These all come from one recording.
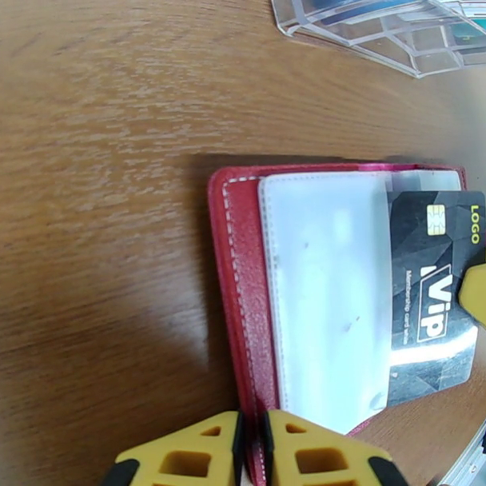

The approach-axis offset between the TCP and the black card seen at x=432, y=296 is 1.1 inches.
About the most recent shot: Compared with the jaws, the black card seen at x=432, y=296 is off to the right.
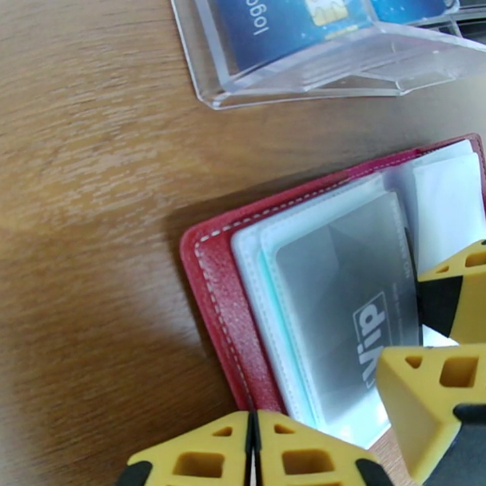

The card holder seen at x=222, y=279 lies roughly 1.8 inches from the fingertips.
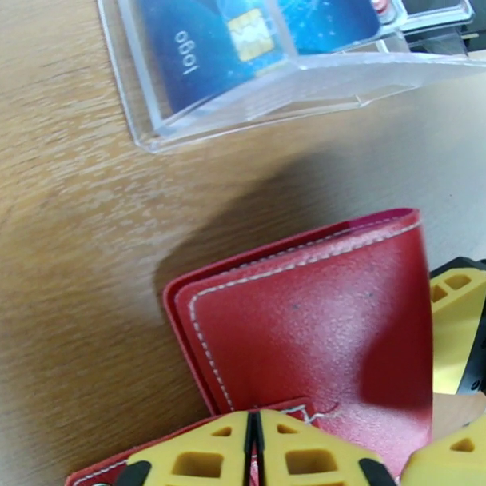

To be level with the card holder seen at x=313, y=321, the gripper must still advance 0.4 inches.
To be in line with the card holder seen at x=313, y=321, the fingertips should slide 0.5 inches to the right.
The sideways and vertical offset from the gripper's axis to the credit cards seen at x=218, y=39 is 0.4 inches to the left and 3.8 inches up.
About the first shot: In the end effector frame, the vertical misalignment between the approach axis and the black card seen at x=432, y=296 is 0.9 inches up.
